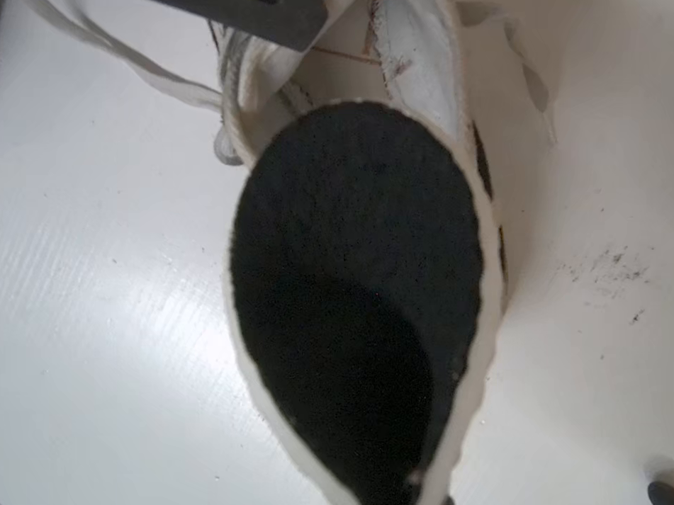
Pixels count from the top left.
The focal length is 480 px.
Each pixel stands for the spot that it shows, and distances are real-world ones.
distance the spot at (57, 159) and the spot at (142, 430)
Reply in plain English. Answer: Around 15.4 centimetres, point to point.
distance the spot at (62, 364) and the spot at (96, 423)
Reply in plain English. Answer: Around 3.8 centimetres, point to point.
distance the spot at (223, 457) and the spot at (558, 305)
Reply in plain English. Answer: Around 20.6 centimetres, point to point.
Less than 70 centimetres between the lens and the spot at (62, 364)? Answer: yes
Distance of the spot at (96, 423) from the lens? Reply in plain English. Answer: The depth is 30.3 centimetres.
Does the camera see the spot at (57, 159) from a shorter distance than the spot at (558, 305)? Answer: no
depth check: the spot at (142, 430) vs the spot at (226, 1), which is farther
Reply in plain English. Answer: The more distant is the spot at (142, 430).
